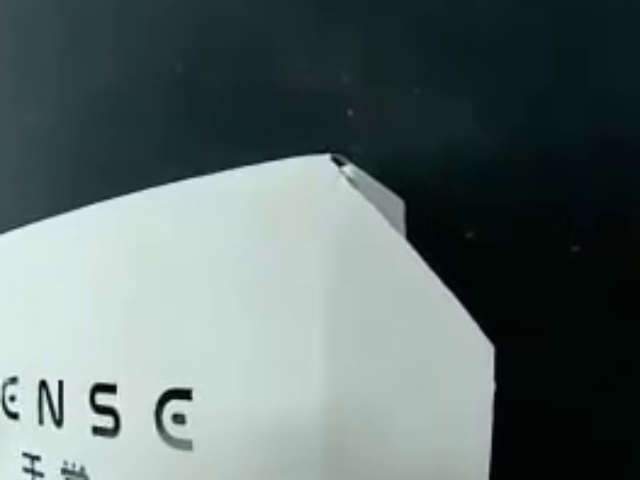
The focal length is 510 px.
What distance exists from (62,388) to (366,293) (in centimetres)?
10.3

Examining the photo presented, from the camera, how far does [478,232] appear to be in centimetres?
13.2

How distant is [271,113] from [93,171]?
8.8cm

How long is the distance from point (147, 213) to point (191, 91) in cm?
6.9

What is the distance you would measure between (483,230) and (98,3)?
0.213 metres

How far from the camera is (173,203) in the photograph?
0.131m

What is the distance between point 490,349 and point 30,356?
5.80 inches

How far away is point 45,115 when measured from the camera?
229mm

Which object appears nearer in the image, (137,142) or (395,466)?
(395,466)

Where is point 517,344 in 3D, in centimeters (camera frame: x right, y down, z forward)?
(5.1, 2.5, 12.4)

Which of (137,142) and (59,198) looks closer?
(137,142)

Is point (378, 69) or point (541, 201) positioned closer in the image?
point (541, 201)

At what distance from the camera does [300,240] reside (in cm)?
11.3

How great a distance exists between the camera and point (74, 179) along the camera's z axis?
0.687 feet

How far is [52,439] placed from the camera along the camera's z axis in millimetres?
143

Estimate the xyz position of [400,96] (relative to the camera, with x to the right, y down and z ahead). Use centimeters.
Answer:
(2.3, -4.3, 14.7)

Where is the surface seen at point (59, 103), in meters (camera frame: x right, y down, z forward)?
(-0.125, -0.073, 0.224)

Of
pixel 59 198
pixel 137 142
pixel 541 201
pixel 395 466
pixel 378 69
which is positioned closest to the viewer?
pixel 395 466

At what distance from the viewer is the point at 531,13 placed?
13.3 cm

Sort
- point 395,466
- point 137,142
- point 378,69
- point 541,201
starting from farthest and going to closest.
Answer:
point 137,142 → point 378,69 → point 541,201 → point 395,466

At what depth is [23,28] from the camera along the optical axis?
258mm

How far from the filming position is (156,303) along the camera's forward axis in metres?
0.128
